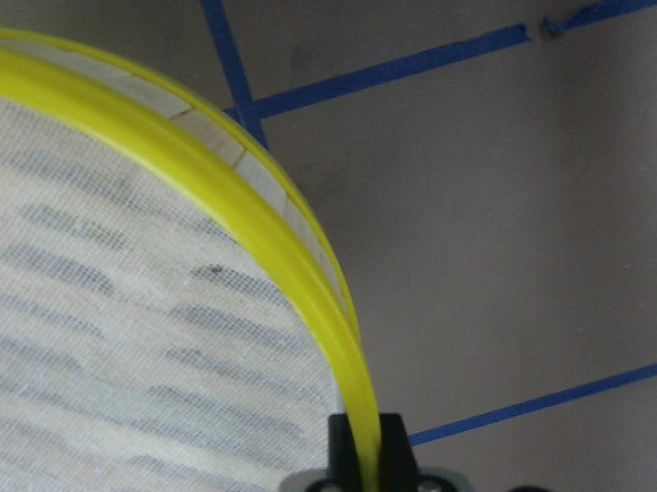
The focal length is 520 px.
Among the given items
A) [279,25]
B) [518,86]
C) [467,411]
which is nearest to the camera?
[279,25]

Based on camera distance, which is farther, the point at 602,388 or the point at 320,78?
the point at 602,388

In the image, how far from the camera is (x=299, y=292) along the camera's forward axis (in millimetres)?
116

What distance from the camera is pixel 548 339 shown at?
34.4 centimetres

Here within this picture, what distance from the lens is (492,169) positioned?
30.1 centimetres

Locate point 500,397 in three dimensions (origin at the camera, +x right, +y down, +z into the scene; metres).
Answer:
(0.118, 0.104, 0.356)

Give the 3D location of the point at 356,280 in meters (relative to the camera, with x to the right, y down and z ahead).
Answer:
(0.017, 0.021, 0.317)

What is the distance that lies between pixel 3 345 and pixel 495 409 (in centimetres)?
30.7

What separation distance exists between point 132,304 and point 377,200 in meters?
0.178

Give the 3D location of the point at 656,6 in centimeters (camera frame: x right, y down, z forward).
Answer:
(17.6, -12.9, 27.9)

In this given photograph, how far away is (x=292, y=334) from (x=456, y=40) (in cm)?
19.7

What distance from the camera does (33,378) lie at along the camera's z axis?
0.155m

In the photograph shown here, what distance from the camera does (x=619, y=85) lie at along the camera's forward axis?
29.1cm

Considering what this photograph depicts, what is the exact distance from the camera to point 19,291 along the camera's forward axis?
14.6 centimetres

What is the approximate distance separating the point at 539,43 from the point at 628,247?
0.463 feet

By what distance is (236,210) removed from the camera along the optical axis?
0.110 m

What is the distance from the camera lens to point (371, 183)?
29.7cm

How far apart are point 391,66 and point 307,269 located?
0.629 ft

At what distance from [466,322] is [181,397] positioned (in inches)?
8.61

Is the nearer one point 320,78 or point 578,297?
point 320,78

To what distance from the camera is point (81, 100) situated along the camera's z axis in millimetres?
103

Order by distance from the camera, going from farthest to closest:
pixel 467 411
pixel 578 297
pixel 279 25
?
pixel 467 411 → pixel 578 297 → pixel 279 25

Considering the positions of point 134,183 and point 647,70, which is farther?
point 647,70
